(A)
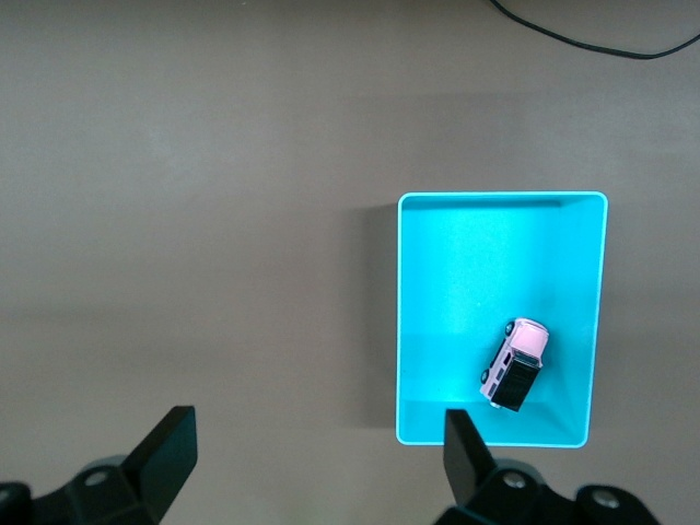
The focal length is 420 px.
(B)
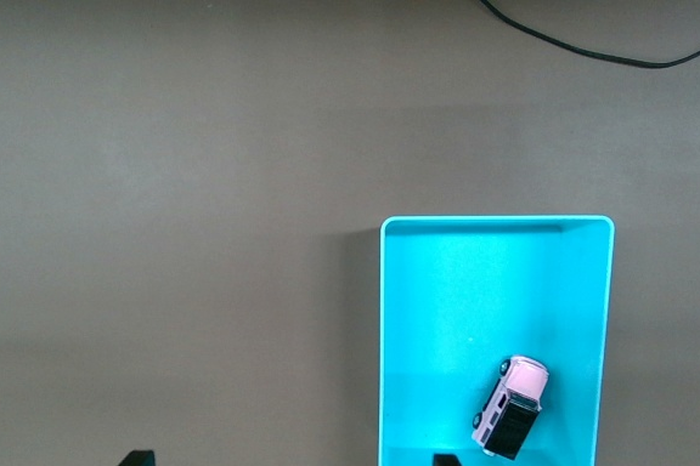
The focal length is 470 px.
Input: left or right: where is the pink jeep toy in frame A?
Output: right
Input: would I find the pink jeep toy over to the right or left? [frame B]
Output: right
